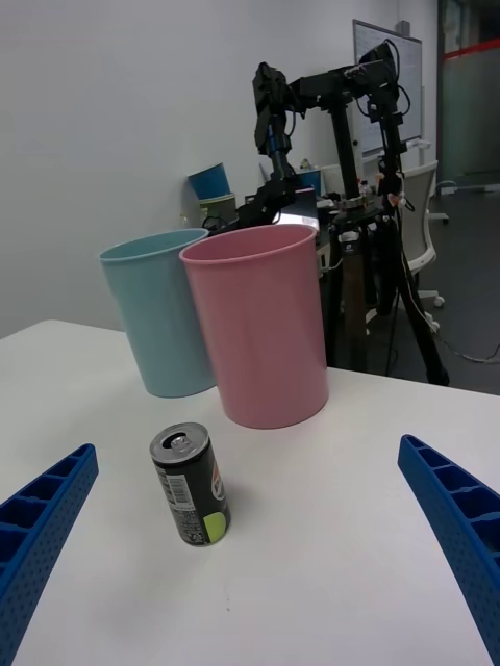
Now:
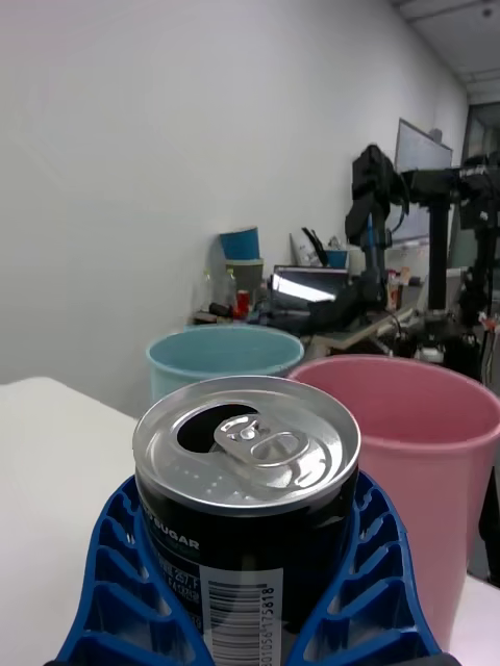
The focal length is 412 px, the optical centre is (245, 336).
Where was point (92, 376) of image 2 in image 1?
[97, 326]
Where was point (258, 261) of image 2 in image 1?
[229, 195]
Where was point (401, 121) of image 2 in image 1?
[356, 22]
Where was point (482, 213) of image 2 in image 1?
[372, 105]
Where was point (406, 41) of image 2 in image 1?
out of view
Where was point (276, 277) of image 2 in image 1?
hidden
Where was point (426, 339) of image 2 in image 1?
[345, 224]
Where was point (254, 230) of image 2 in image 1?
[220, 166]
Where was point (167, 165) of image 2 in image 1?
[123, 118]
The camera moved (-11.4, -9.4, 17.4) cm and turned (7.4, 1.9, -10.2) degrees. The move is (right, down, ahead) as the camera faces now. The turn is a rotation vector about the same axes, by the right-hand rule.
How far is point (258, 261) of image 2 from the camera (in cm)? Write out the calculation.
Match in image 1: (229, 195)
Lens distortion: small
Without the rotation = (229, 195) rotated by (-7.4, -1.9, 10.2) degrees = (236, 250)
Shift in x = 236 - 258 = -22 px
Pixels from centre = 236 - 245 = -9 px
Depth = (focal length · move right - pixels from centre · move ahead) / shift = (412 · (-11.4) - (-9) · 17.4) / (-22) = (-4696.8 - (-156.6)) / (-22) = -4540.2 / (-22) = 206.4 cm
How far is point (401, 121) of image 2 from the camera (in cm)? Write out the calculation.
Match in image 1: (356, 22)
Lens distortion: too large to triangulate
Depth ≈ 298.4 cm
